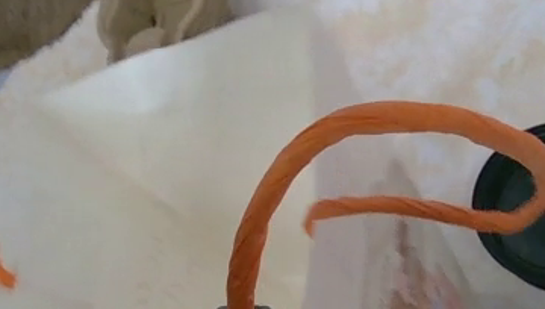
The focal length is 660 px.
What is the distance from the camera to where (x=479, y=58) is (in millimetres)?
476

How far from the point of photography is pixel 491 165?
38.1cm

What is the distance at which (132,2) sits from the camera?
0.578 m

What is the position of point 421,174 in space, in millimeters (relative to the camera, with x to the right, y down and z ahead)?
(103, 15, 457)

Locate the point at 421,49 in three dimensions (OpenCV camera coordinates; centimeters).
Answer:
(11.1, -7.7, 49.9)

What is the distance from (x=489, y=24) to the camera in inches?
19.08

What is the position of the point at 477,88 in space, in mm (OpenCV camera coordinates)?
(143, -45, 467)

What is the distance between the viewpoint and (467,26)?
0.492 meters

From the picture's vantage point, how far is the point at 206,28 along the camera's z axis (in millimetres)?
530

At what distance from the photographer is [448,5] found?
506mm

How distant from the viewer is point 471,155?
0.448 metres

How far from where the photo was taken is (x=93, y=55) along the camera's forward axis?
649 millimetres
